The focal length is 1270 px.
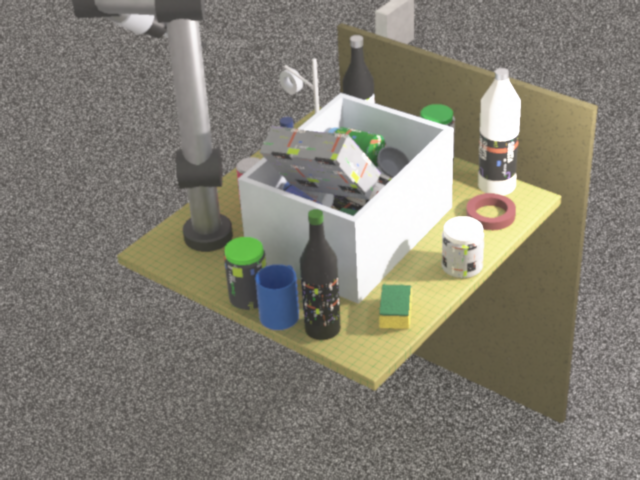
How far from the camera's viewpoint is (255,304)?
8.873ft

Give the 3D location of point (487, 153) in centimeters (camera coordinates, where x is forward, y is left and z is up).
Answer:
(293.6, -38.7, 20.0)

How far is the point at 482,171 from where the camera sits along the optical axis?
9.779 feet

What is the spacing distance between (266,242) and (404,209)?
0.310m

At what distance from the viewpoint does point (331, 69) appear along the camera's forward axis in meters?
5.169

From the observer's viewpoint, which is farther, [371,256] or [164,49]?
[164,49]

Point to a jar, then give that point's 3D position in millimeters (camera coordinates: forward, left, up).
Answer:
[243, 271], at (2644, 159, -66)

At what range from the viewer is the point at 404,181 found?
8.900 ft

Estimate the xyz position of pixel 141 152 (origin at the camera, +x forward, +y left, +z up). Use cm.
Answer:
(475.9, 66.9, 32.8)

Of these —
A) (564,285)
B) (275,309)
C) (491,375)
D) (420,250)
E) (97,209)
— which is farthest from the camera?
(97,209)

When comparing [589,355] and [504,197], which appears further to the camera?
[589,355]

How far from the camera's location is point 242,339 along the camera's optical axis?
3.916 m

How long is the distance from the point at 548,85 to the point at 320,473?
2.159 metres

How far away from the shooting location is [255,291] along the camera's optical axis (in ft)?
8.805

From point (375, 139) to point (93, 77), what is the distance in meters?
2.607

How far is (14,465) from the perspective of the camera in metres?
3.552

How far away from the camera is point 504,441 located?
3.534 meters

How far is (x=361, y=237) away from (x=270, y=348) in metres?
1.318
